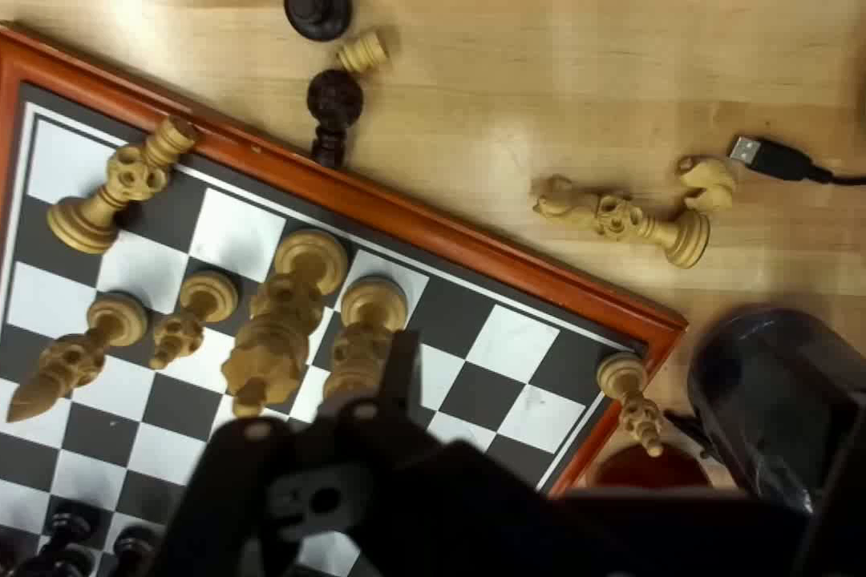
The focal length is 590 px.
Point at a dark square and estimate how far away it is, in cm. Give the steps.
Location: (484, 391)
Endpoints: (452, 386), (509, 408)
Size in the image = √((509 − 452)² + (408 − 386)²) = 61 px
True size ≈ 3.7 cm
Distance = focal length × true size / size in the image = 590 × 3.7 / 61 = 35.8 cm
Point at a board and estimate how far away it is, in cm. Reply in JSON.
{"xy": [520, 325], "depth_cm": 32.5}
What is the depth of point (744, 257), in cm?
33.2
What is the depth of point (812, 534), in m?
0.076
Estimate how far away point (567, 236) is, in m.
0.323
